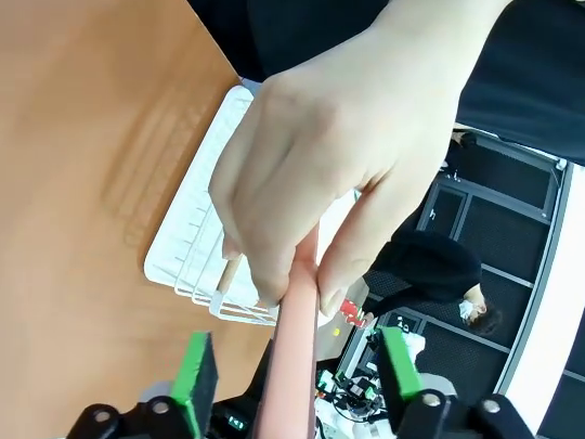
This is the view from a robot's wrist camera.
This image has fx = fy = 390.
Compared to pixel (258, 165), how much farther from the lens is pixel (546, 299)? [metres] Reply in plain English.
Estimated 3.54 metres.
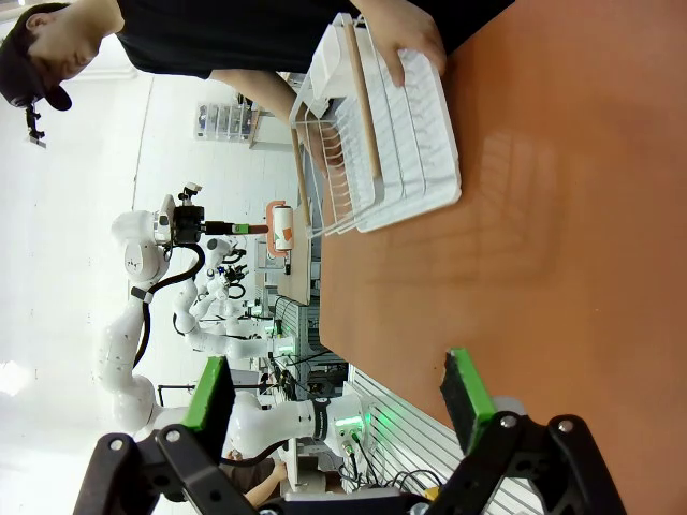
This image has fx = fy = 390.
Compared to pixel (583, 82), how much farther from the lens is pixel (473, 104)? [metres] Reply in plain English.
Estimated 0.20 metres.
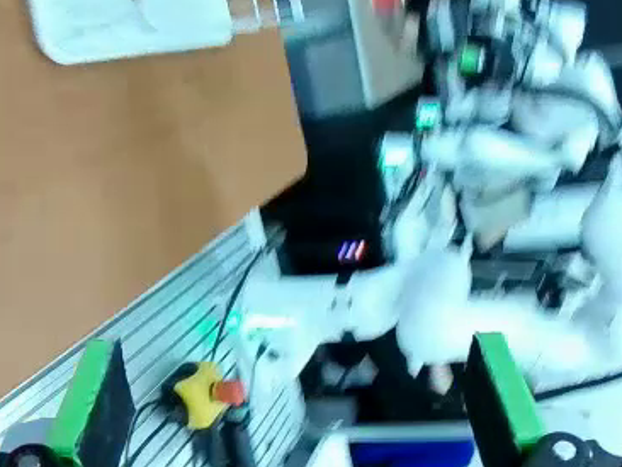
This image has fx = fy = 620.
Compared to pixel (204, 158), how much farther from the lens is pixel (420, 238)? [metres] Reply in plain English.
Estimated 1.50 metres.
